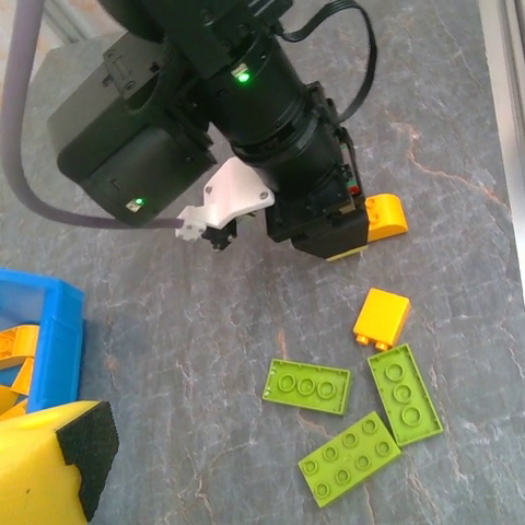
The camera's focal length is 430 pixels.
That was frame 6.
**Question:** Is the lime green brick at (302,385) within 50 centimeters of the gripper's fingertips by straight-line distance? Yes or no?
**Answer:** yes

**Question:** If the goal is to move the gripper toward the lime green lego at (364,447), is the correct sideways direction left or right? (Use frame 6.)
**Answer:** right

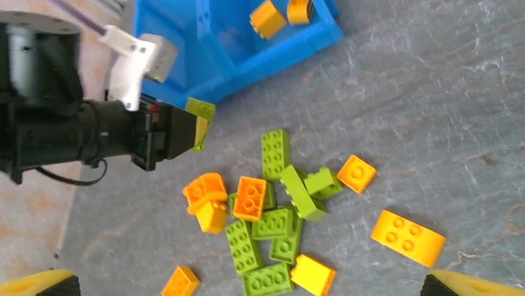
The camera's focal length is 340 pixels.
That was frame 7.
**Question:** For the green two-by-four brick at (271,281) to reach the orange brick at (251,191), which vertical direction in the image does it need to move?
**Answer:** up

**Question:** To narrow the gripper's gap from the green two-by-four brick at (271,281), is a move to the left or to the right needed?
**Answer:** right

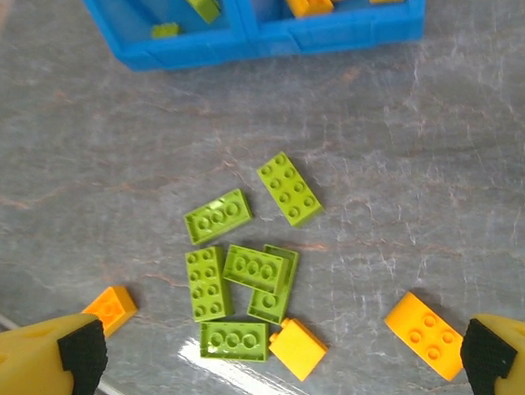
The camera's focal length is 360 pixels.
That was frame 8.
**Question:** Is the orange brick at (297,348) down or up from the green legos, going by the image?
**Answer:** down

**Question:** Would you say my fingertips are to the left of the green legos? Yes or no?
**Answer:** no

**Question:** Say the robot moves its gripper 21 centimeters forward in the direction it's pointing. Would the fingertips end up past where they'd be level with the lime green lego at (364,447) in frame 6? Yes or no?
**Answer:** yes

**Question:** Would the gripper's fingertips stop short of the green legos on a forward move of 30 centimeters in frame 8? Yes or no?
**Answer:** no

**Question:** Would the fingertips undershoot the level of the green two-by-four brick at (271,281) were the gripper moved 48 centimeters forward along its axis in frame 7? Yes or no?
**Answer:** no

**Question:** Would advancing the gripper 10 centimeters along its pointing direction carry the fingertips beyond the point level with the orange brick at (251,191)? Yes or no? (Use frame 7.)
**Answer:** no

